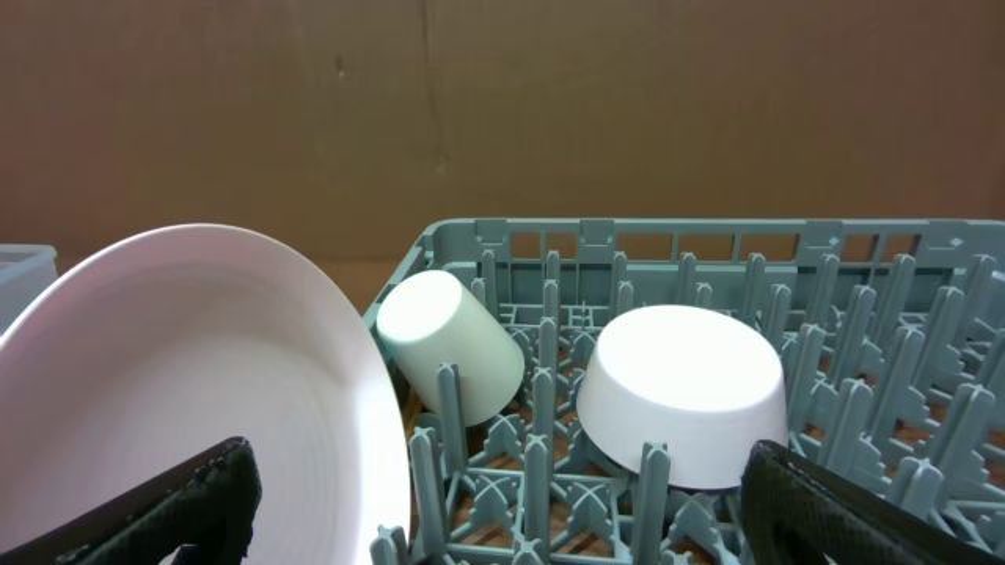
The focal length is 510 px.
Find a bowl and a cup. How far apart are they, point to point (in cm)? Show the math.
Bowl: at (683, 385), depth ≈ 25.8 cm
Cup: at (457, 353), depth ≈ 29.6 cm
Gap in the image plane ≈ 11.8 cm
Depth gap = 29.6 - 25.8 = 3.8 cm
Total distance = sqrt(gap in the image plane^2 + depth gap^2) = sqrt(11.8^2 + 3.8^2) = 12.4 cm
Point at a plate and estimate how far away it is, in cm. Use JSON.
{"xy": [190, 394], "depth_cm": 18.6}
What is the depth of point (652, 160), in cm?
56.6
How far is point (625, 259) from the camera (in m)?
0.450
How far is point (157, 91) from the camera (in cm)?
59.9
